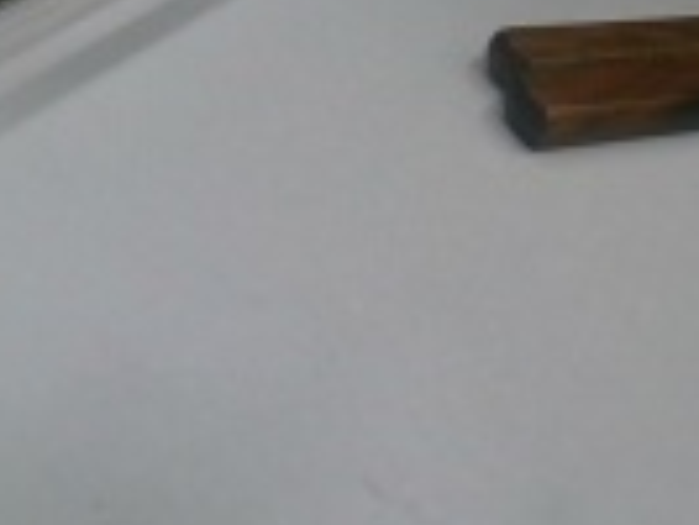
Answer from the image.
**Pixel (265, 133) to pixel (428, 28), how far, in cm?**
6.2 centimeters

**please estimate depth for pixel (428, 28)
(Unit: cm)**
27.8 centimeters

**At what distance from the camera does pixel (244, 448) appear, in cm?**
17.5 centimeters

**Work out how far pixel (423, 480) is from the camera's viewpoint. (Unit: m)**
0.178 meters

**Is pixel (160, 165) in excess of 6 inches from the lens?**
yes

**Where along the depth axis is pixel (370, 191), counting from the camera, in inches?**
9.0 inches

